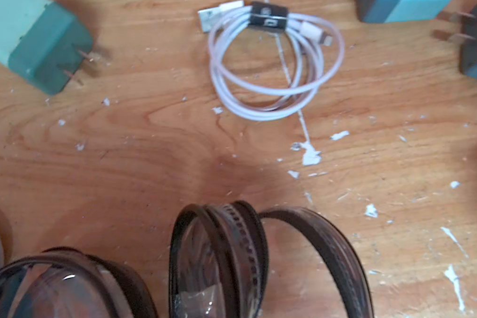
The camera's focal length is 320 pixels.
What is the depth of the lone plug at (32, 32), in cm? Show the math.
Real span ≈ 4.0 cm
Edges: (8, 68), (55, 1)
Span in pixels = √((55 - 8)² + (68 - 1)²) = 82 px
Distance from the camera = focal length · real span / span in pixels = 320 · 4.0 / 82 = 15.6 cm
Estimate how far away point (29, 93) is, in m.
0.181
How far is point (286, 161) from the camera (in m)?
0.175
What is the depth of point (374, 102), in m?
0.183
